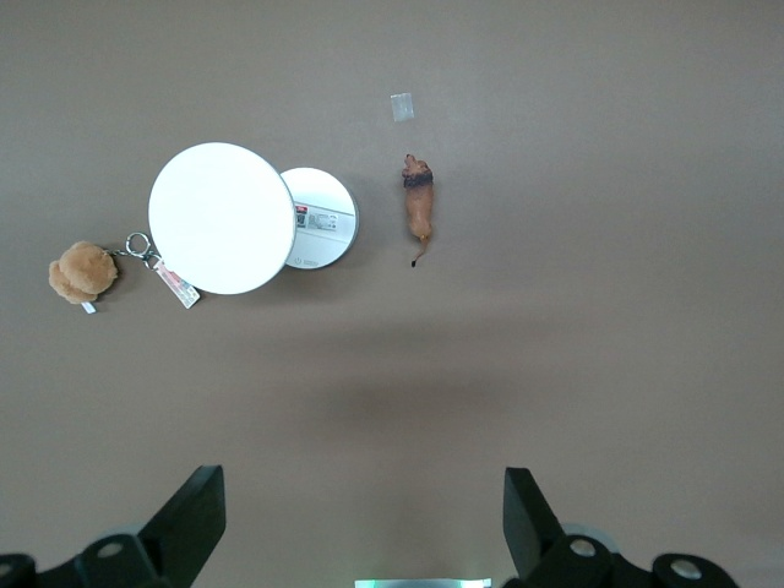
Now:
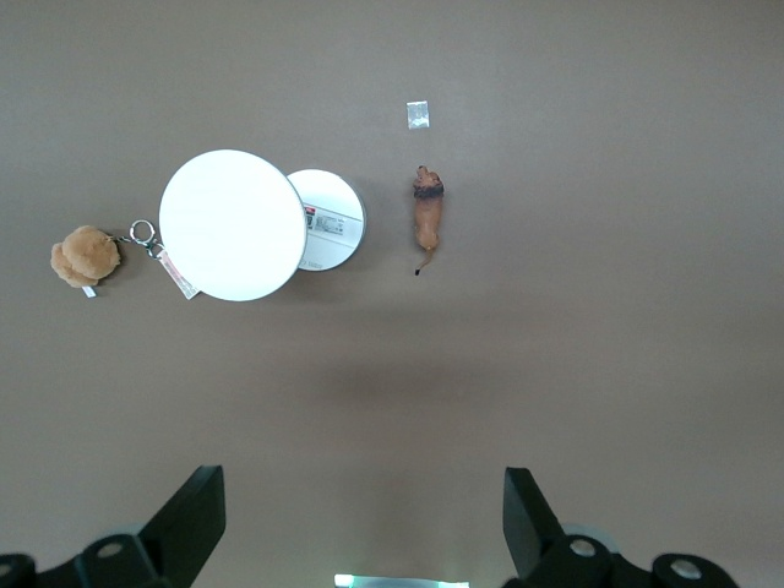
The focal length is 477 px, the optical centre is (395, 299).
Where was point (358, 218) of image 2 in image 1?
[350, 213]
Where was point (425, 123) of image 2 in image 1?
[410, 114]
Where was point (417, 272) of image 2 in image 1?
[413, 264]
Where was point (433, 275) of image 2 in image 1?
[429, 265]
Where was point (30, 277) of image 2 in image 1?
[29, 297]
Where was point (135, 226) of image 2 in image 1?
[130, 238]
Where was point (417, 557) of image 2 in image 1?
[435, 556]
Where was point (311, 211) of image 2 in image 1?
[303, 209]
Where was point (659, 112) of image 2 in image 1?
[642, 85]
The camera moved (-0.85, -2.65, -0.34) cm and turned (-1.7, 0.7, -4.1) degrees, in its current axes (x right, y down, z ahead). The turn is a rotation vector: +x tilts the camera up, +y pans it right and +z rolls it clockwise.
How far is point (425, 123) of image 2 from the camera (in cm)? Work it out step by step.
In image 1: (410, 114)
Lens distortion: small
Without the rotation = (410, 114) rotated by (1.7, -0.7, 4.1) degrees = (418, 99)
Parallax in y = 99 − 123 = -24 px
Pixels from centre = 99 − 299 = -200 px
Depth = (focal length × move down − pixels from centre × move ahead) / parallax = (477 × (-2.65) − (-200) × (-0.34)) / (-24) = (-1264.05 − 68) / (-24) = -1332.05 / (-24) = 55.5 cm
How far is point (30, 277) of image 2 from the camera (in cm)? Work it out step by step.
In image 1: (29, 297)
Lens distortion: small
Without the rotation = (29, 297) rotated by (1.7, -0.7, 4.1) degrees = (21, 256)
Parallax in y = 256 − 277 = -21 px
Pixels from centre = 256 − 299 = -43 px
Depth = (focal length × move down − pixels from centre × move ahead) / parallax = (477 × (-2.65) − (-43) × (-0.34)) / (-21) = (-1264.05 − 14.62) / (-21) = -1278.67 / (-21) = 60.9 cm
